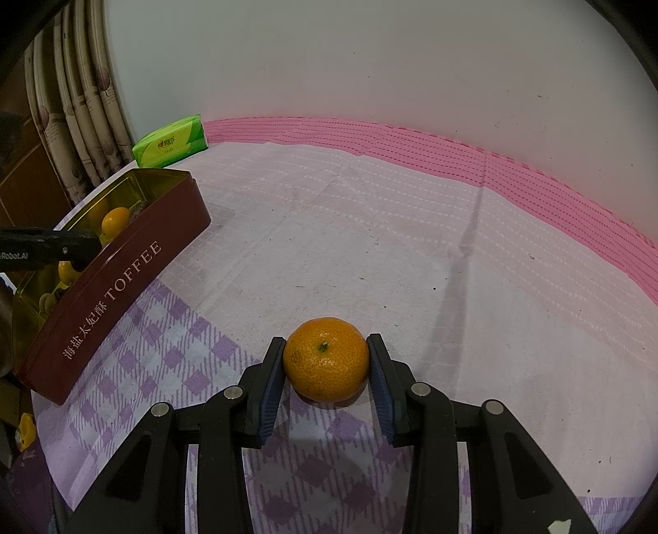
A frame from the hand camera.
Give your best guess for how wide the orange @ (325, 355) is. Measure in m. ~0.035 m
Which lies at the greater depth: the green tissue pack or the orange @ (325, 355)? the green tissue pack
